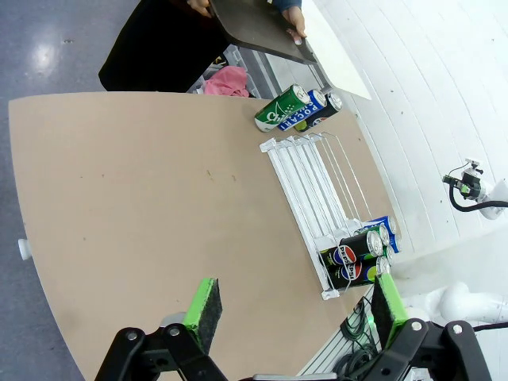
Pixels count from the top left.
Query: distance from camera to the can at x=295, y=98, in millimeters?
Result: approximately 562 mm
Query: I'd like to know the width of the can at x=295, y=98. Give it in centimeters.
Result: approximately 4.6 cm
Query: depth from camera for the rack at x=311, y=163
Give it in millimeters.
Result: approximately 747 mm
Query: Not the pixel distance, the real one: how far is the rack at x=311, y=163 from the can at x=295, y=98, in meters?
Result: approximately 0.226 m
